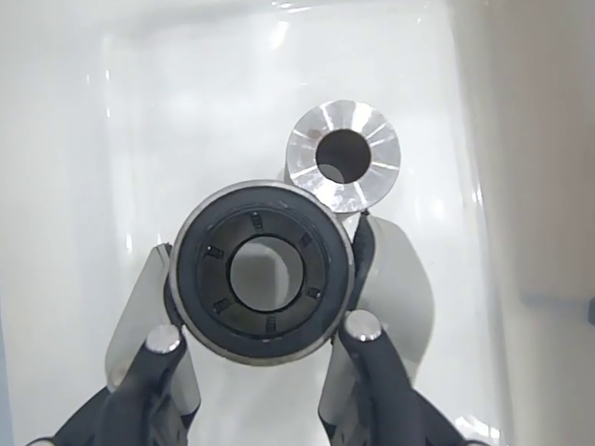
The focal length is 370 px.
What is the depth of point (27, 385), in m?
0.151
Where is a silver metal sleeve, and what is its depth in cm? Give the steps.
Position in the image: (345, 162)
Endpoints: (297, 122), (393, 185)
Size in the image = sqrt((393 - 297)^2 + (185 - 122)^2) = 115 px
True size: about 3.8 cm
Distance from the camera = focal length * true size / size in the image = 370 * 3.8 / 115 = 12.2 cm
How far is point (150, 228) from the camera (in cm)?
17.2
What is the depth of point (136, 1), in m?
0.163
